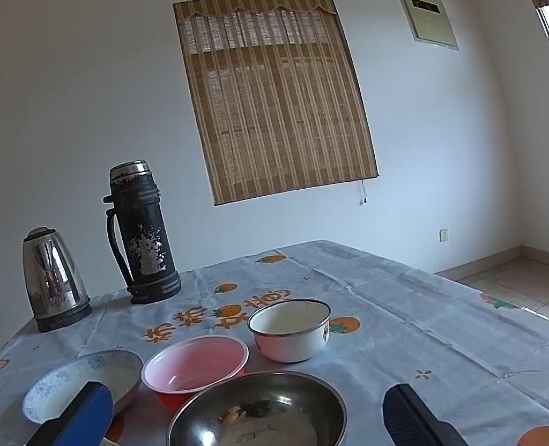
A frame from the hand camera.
the depth at the spot at pixel <234, 115>? A rough figure will do.
2.1 meters
Which of the spot at pixel <64, 339> or the spot at pixel <12, 168> is the shorter distance from the camera?
the spot at pixel <64, 339>
The spot at pixel <315, 129> — depth? A rough figure will do.
2.2 meters
please estimate depth for the spot at pixel <525, 290>
A rough figure will do.
2.1 meters
depth of the spot at pixel <252, 139>
A rough figure will do.
2.1 meters
I'm wondering how far the spot at pixel <124, 406> is from the spot at pixel <525, 290>. A rough figure will do.
2.9 meters
Where along the depth axis is the spot at pixel <124, 406>, counting from the camera? A rough figure will do.
0.3 meters
Quick check: how far is the spot at pixel <252, 139> from the spot at pixel <315, 129>? A rough figure will do.
0.4 meters
